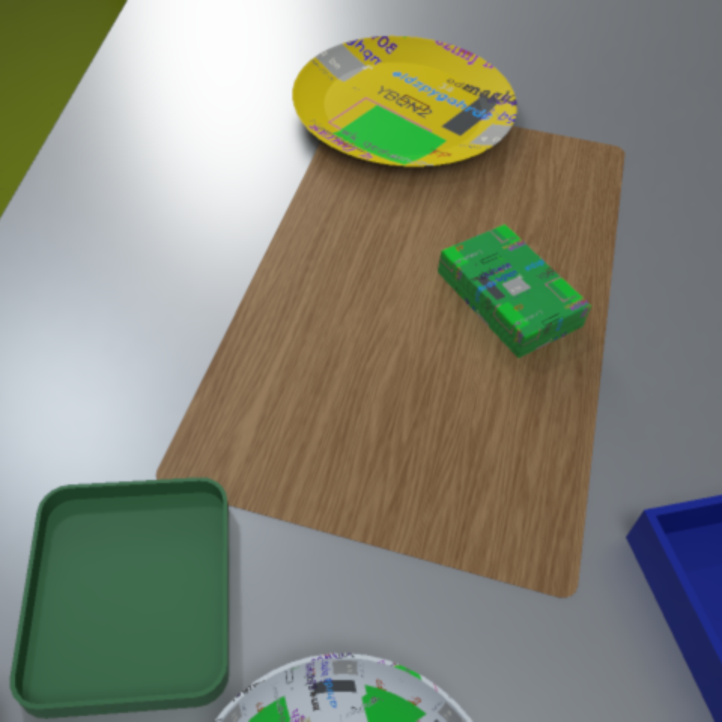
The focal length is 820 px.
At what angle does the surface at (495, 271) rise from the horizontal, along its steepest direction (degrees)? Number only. 0
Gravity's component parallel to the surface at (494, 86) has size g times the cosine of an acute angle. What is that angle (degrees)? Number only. 69
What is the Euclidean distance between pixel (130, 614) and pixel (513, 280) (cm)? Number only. 34
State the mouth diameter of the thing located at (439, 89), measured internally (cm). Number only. 20
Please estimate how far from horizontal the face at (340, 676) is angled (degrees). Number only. 71
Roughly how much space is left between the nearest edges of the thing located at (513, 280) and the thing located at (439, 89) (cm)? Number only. 9
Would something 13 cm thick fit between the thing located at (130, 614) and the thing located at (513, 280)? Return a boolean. True
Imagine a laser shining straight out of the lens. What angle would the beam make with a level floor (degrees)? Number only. 51
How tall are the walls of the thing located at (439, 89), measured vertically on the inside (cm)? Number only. 1
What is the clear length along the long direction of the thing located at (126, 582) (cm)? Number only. 12
